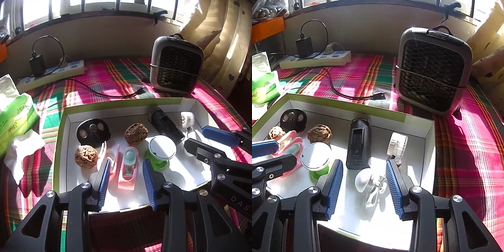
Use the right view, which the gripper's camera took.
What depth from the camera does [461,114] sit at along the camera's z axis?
0.24 m

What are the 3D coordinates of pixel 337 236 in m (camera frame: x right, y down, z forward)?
(-0.036, 0.108, 0.100)

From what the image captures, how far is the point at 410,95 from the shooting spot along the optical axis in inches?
8.76

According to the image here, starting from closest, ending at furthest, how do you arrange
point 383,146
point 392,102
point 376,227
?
point 376,227, point 383,146, point 392,102

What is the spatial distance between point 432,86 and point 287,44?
66.5cm

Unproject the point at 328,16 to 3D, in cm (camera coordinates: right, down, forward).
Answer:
(-18.0, -43.2, 39.7)

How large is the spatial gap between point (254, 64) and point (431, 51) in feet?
1.18

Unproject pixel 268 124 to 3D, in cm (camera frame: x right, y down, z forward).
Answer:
(-17.3, -0.4, 17.3)

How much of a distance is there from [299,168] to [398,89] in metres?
0.19

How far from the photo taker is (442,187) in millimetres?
142

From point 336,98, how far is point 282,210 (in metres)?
0.21

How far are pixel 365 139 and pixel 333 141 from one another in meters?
0.05

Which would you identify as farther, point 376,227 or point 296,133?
point 296,133

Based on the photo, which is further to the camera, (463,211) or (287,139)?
(287,139)

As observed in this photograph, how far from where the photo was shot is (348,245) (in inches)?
3.75

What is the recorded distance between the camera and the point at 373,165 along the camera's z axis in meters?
0.16

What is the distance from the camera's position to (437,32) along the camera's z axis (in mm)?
154

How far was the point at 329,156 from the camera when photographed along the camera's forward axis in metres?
0.13

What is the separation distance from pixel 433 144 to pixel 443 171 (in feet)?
0.15

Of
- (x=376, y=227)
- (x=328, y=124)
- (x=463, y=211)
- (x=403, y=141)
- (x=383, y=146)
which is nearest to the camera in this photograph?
(x=463, y=211)

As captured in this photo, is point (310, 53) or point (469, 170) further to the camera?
point (310, 53)

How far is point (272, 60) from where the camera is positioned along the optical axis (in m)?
0.44

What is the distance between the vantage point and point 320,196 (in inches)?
2.78
